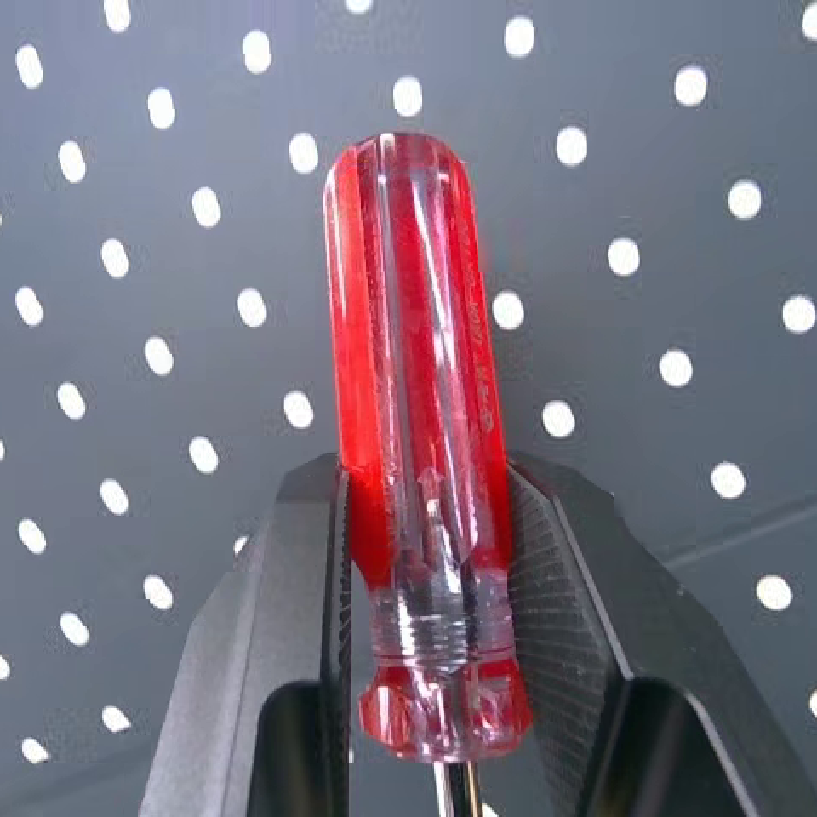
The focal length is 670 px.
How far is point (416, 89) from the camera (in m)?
0.126
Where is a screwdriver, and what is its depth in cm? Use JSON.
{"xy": [443, 705], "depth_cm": 8.3}
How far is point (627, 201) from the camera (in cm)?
12.3
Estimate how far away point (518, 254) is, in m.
0.126
